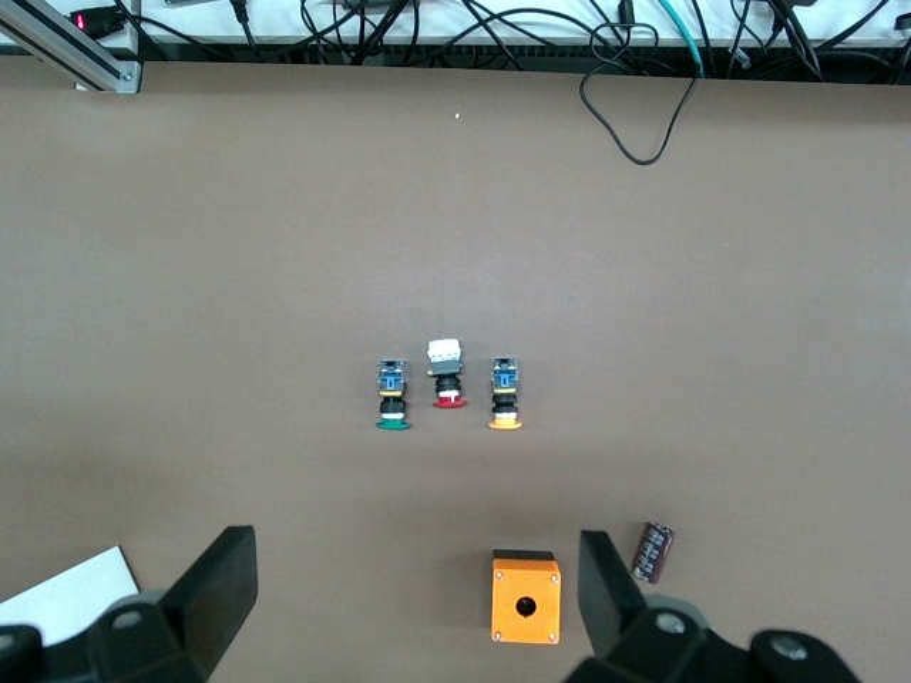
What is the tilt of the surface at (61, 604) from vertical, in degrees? 2°
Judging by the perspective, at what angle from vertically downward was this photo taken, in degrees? 3°
